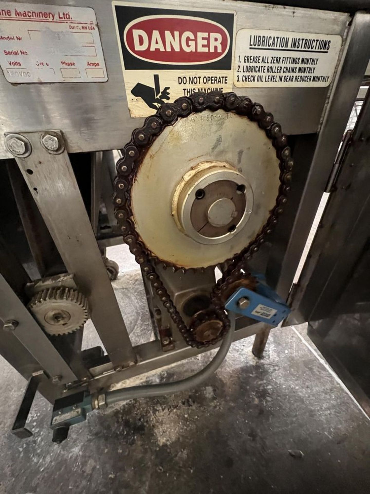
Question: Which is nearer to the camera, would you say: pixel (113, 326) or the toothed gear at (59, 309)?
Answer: The toothed gear at (59, 309).

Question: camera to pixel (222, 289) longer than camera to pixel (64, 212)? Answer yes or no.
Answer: Yes.

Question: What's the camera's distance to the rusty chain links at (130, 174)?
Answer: Around 10.1 inches.

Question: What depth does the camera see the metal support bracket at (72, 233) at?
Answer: Around 11.6 inches.

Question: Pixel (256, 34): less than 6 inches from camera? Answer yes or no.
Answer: No.

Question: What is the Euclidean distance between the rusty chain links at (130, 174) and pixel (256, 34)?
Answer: Around 6.9 inches.

